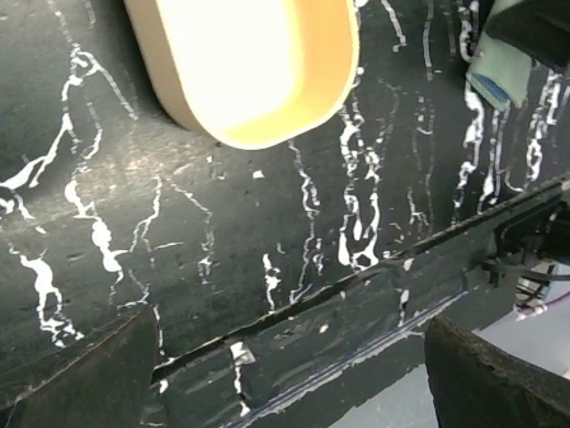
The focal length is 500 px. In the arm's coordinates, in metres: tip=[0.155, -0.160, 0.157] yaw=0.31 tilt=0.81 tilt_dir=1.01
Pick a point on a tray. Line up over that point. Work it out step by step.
Tray: at (240, 34)
Going straight down, the gripper lands at: (116, 208)
Error right in the image ≈ 0.073 m
Error up in the image ≈ 0.082 m
Image right, in the arm's axes = (cos(yaw), sin(yaw)) = (cos(0.31), sin(0.31)) = (0.952, 0.305)
Image up, in the arm's axes = (-sin(yaw), cos(yaw)) = (-0.305, 0.952)
Move = error right × image right + error up × image up = 0.073 × (0.952, 0.305) + 0.082 × (-0.305, 0.952) = (0.044, 0.100) m
Target = tip + move = (0.155, -0.160) + (0.044, 0.100) = (0.199, -0.060) m
Distance to move = √(0.044² + 0.100²) = 0.109 m
Lined up to begin with (within 0.02 m)? 0.109 ≥ 0.02, so no
